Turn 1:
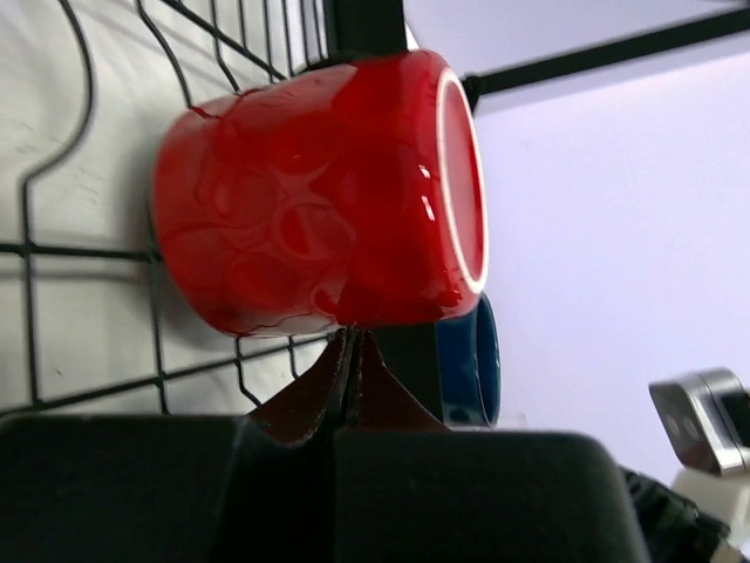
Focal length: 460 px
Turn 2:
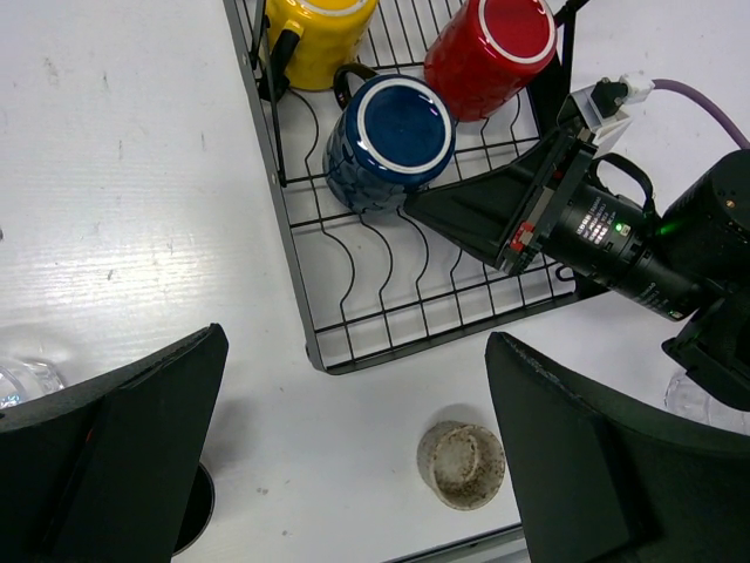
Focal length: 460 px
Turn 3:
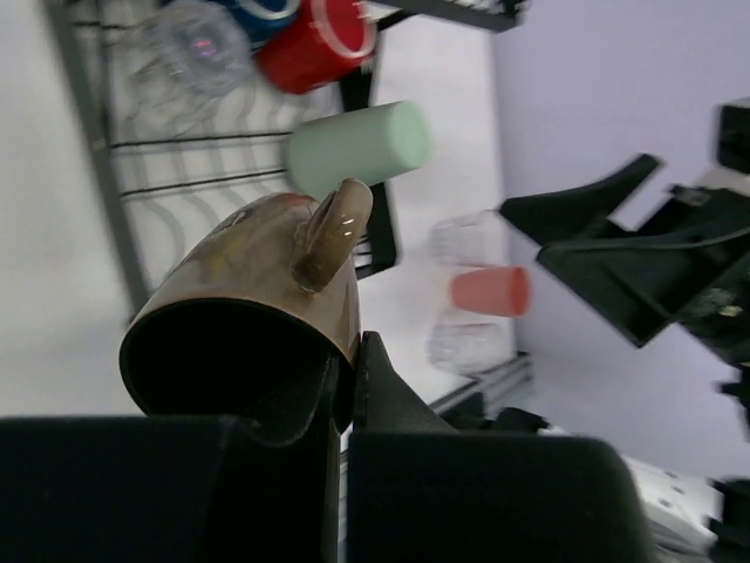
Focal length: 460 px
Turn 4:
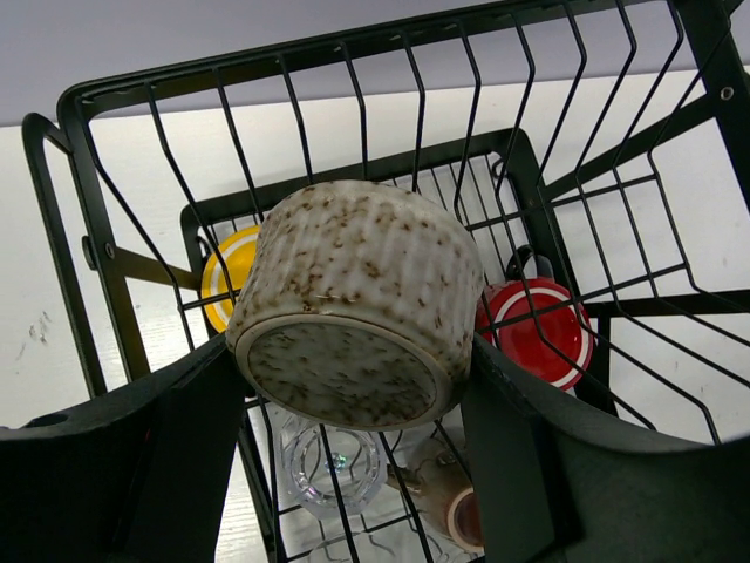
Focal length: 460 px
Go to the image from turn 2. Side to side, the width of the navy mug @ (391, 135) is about 8cm.
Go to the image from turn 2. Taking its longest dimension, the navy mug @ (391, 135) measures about 11cm.
